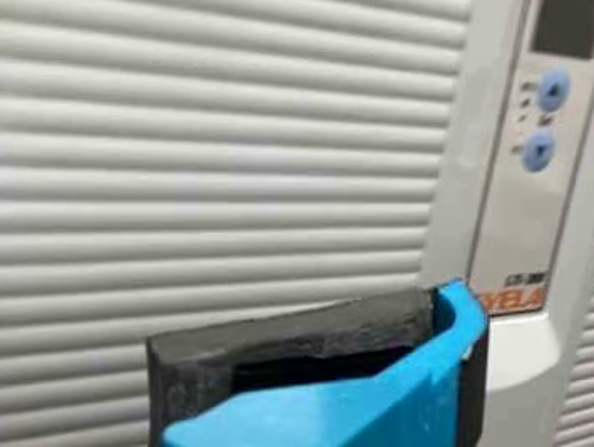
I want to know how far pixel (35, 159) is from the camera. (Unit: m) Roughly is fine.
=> I'd estimate 0.16m.
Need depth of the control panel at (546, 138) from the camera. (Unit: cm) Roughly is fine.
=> I'd estimate 22cm.
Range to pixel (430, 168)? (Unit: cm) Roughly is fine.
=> Close to 21cm.
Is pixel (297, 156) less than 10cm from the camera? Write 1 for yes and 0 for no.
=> 0
